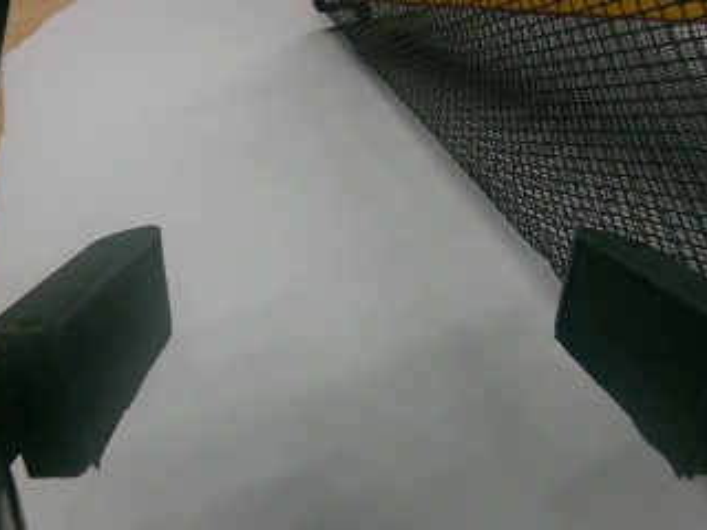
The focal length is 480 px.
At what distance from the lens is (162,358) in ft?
0.479

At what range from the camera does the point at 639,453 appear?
0.129 m

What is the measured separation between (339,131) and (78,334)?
0.174 meters

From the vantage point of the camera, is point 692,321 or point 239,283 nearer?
point 692,321

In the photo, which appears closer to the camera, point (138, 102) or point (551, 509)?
point (551, 509)

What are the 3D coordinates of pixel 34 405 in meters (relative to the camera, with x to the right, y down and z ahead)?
(-0.045, 0.020, 0.064)

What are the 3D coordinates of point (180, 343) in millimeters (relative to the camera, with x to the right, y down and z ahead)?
(-55, 25, 150)

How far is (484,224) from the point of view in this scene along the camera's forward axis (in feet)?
0.605

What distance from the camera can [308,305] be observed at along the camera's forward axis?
0.159 metres

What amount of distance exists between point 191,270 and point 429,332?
86 mm

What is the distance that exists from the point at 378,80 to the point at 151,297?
0.654ft

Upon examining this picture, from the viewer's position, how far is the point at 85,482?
0.122m

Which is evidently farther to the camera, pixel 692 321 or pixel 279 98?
pixel 279 98

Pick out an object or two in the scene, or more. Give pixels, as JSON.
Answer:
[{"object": "mesh", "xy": [615, 133]}]

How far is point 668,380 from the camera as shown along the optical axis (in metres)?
0.076

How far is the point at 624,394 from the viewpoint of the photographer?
0.086 metres

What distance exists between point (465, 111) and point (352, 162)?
64 mm

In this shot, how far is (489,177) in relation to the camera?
0.651ft
